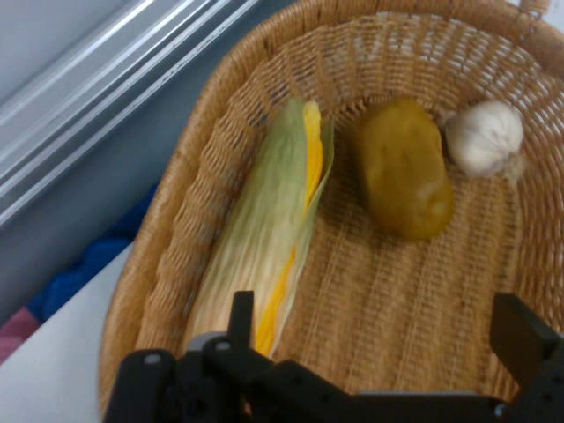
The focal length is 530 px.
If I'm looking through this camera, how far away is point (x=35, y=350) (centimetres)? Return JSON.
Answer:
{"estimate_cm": 34.1}
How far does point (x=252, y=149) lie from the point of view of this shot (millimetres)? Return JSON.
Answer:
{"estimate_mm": 377}
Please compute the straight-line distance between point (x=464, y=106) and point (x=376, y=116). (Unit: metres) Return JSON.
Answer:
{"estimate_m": 0.087}
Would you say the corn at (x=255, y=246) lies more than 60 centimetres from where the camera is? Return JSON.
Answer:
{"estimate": false}
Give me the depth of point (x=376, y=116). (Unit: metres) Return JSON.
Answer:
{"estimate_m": 0.332}
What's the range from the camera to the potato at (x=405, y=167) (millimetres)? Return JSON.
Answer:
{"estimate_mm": 317}
